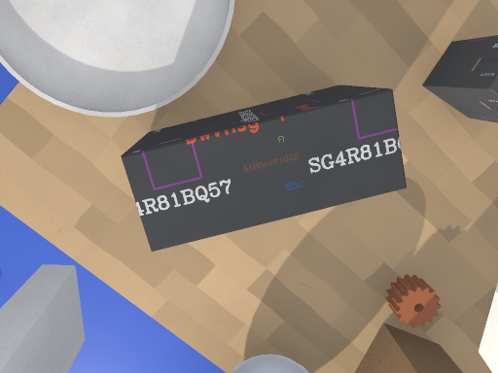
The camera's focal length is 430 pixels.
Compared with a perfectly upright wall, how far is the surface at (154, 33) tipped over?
90°
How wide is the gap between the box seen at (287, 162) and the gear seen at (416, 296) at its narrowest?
9cm
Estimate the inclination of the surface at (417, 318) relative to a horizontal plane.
0°
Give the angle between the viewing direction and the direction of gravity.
15°
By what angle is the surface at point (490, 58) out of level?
90°
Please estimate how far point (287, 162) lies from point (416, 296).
15cm
